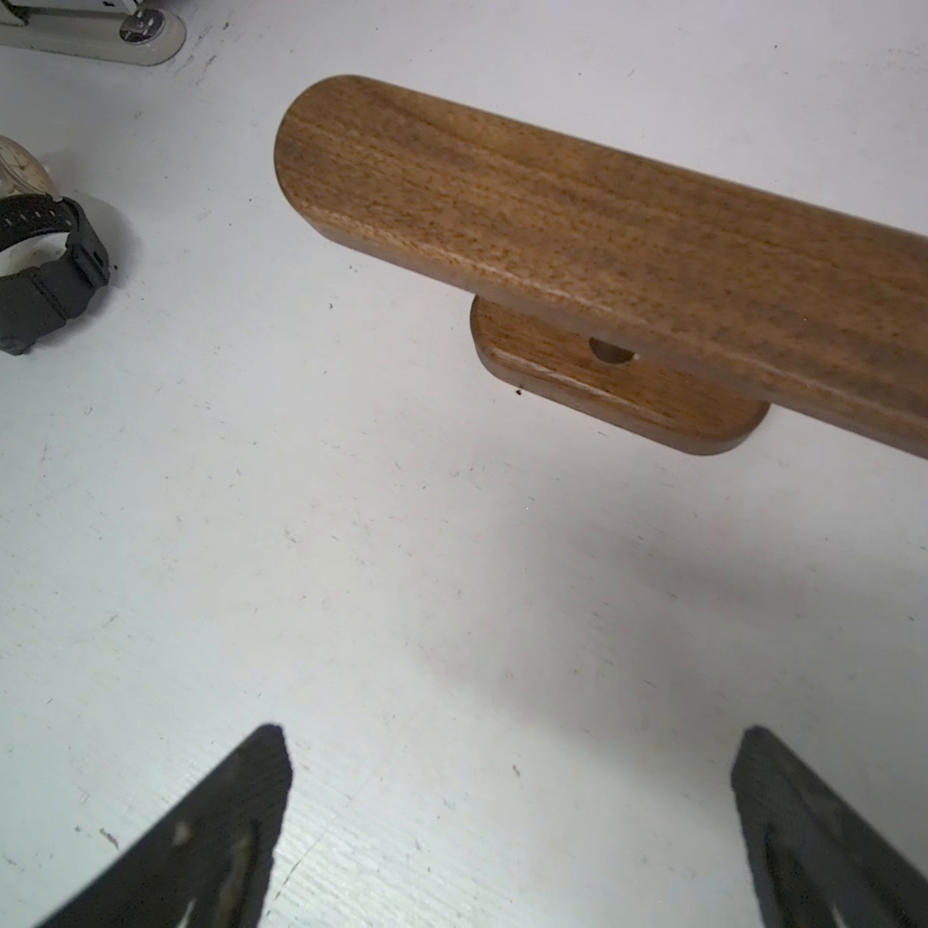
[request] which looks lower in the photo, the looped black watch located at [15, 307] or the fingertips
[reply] the fingertips
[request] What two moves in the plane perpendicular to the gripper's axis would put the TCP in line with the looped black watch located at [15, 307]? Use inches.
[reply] left: 9.0 / up: 1.6
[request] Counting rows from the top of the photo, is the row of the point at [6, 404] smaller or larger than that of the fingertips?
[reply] smaller
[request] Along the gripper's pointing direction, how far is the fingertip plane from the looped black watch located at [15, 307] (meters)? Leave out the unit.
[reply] 0.181
